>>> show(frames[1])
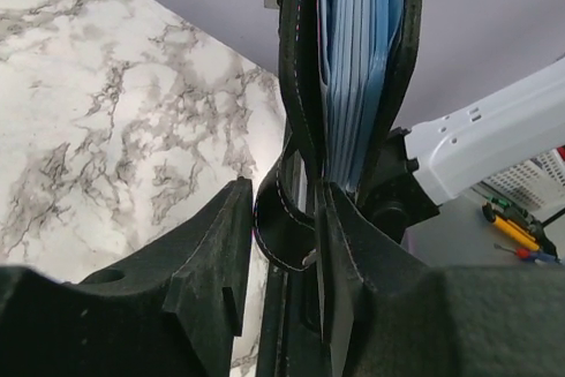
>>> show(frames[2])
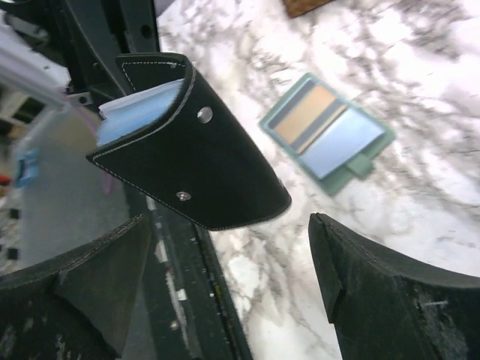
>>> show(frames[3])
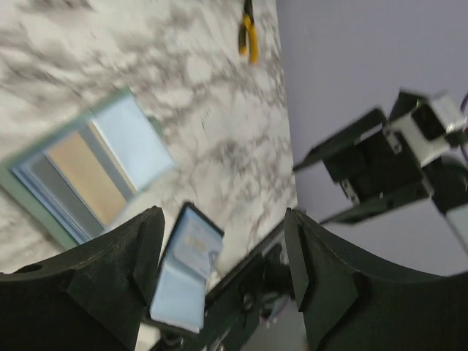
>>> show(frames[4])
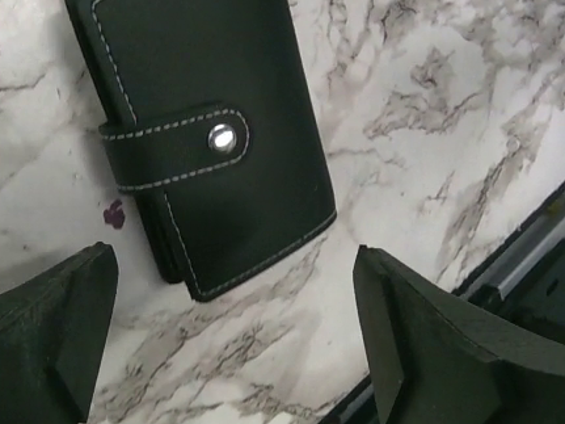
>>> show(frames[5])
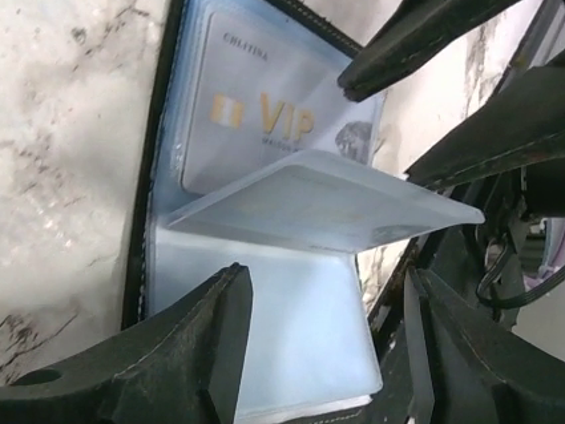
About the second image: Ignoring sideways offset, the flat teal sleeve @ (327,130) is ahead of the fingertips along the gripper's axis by 20.9cm.
